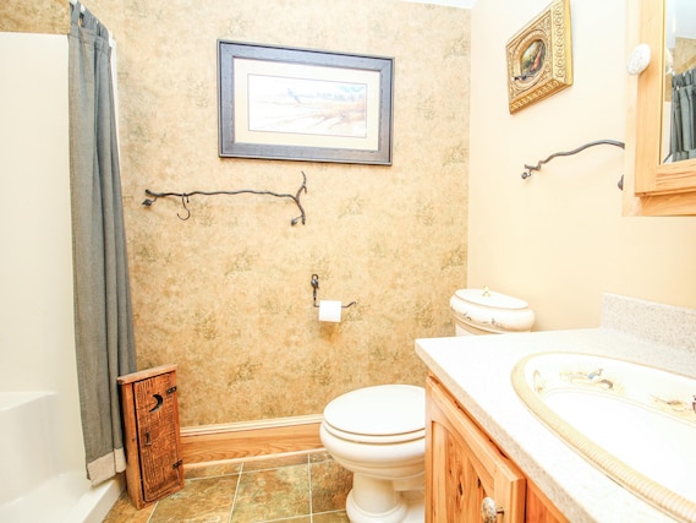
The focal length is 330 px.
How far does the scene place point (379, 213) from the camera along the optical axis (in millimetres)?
1728

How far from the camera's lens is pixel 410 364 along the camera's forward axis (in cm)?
180

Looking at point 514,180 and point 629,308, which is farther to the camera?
point 514,180

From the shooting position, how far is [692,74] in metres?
0.58

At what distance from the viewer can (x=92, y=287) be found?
127 cm

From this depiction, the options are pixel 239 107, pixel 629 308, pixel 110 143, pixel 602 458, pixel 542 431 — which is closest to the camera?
pixel 602 458

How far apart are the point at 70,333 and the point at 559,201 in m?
1.99

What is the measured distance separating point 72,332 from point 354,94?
1.65 meters

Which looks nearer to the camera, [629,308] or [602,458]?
[602,458]

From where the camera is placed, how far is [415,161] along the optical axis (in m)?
1.73

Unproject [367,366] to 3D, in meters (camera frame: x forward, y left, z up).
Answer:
(1.77, -0.11, -0.57)

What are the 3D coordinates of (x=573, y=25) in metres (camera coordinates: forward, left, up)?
(1.07, -0.75, 0.79)

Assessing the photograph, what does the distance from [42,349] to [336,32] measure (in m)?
1.93

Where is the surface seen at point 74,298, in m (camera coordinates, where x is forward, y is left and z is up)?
(1.30, 1.03, -0.14)

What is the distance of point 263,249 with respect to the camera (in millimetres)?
1669

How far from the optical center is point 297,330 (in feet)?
5.61

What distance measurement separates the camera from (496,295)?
130cm

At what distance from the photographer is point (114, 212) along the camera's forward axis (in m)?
1.38

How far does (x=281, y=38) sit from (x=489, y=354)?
1679 millimetres

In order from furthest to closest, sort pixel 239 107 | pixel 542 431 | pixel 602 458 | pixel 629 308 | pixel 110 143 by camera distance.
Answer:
pixel 239 107, pixel 110 143, pixel 629 308, pixel 542 431, pixel 602 458

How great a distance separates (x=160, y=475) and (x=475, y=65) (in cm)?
243

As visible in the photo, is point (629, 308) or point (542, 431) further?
point (629, 308)

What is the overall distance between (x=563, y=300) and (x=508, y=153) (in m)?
0.69
